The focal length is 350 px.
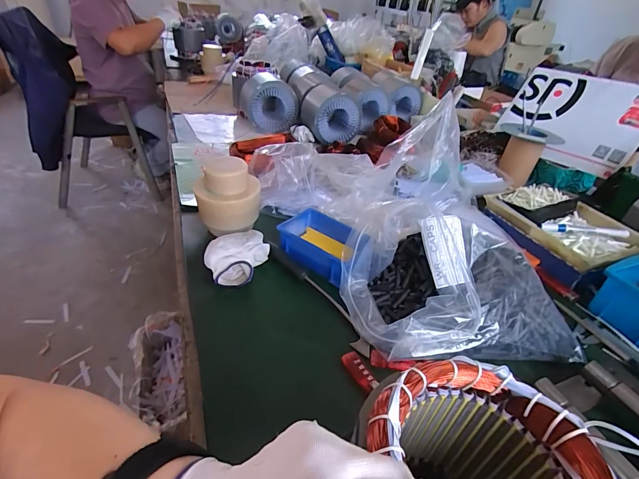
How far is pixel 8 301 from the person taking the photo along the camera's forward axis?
148.6 cm

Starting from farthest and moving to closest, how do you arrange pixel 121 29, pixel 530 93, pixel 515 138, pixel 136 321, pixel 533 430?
pixel 121 29 → pixel 136 321 → pixel 530 93 → pixel 515 138 → pixel 533 430

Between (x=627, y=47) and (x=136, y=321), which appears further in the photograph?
(x=627, y=47)

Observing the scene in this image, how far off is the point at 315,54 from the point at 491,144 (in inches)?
58.87

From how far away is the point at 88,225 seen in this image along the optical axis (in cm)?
200.3

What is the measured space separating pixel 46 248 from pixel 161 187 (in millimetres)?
853

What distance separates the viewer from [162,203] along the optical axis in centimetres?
232.0

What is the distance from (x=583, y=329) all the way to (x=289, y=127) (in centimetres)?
95.6

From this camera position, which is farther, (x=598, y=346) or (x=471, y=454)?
(x=598, y=346)

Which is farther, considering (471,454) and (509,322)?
(509,322)

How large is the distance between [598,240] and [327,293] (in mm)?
523

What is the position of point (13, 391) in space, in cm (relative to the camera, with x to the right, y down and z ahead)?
(-22.1, 10.9, 25.0)

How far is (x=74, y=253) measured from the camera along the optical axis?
1819 mm

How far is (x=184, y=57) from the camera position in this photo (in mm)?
2133

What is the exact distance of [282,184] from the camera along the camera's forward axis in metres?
0.70

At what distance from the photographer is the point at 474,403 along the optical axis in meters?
0.27

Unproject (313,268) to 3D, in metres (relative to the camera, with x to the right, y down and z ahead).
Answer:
(-0.010, 0.047, 0.583)

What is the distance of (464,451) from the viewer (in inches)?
10.37

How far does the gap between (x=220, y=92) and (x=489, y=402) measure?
5.424 feet

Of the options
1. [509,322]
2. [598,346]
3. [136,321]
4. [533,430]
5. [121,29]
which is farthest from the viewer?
[121,29]

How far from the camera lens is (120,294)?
1539mm

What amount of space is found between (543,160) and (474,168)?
0.669ft

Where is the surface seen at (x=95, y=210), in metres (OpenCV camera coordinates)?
(-1.367, -0.174, 2.129)
